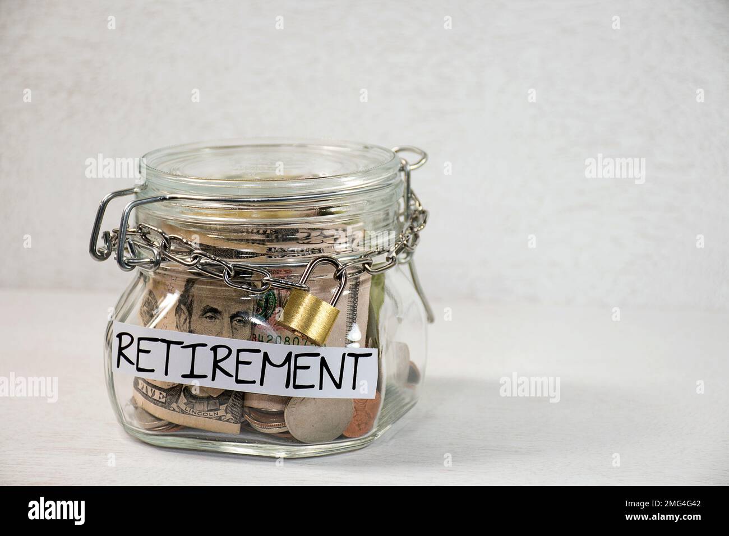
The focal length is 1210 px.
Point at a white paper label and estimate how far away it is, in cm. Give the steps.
Pixel: (245, 363)
Opposite edges: (111, 350), (376, 378)
Span in the image = √((376 - 111)² + (378 - 350)²) = 266 px
True span ≈ 9.3 cm
Distance = focal length × true span / span in the image = 1210 × 9.3 / 266 = 42.3 cm
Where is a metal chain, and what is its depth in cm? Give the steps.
Pixel: (247, 271)
Opposite edges: (111, 247), (413, 249)
Span in the image = √((413 - 111)² + (249 - 247)²) = 302 px
True span ≈ 10.7 cm
Distance = focal length × true span / span in the image = 1210 × 10.7 / 302 = 42.9 cm
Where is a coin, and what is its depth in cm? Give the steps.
Pixel: (318, 417)
Opposite edges: (286, 421), (351, 415)
Span in the image = √((351 - 286)² + (421 - 415)²) = 65 px
True span ≈ 2.3 cm
Distance = focal length × true span / span in the image = 1210 × 2.3 / 65 = 42.8 cm
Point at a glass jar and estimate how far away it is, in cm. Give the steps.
Pixel: (259, 300)
Opposite edges: (128, 431), (417, 148)
Span in the image = √((417 - 128)² + (431 - 148)²) = 404 px
True span ≈ 14.3 cm
Distance = focal length × true span / span in the image = 1210 × 14.3 / 404 = 42.8 cm
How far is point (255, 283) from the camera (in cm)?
42.3
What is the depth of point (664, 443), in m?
0.462
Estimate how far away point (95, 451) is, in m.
0.447
